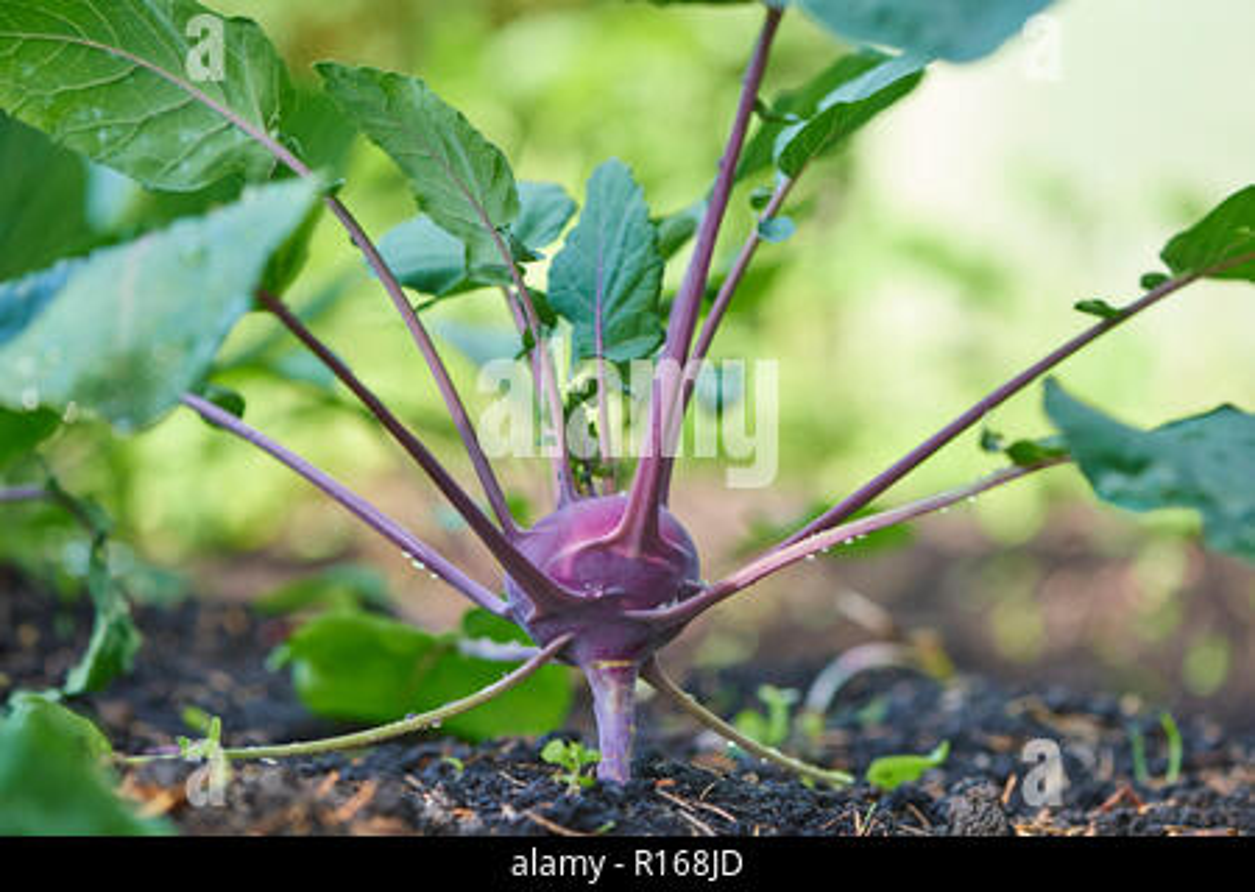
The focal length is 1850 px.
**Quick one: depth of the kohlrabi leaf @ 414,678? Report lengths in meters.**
0.716 meters.

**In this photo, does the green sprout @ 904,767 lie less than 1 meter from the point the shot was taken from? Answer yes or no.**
Yes.

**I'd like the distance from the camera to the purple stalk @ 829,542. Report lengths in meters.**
0.529 meters.

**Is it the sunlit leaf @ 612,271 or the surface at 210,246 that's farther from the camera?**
The sunlit leaf @ 612,271.

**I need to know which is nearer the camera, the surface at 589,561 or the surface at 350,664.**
The surface at 589,561.

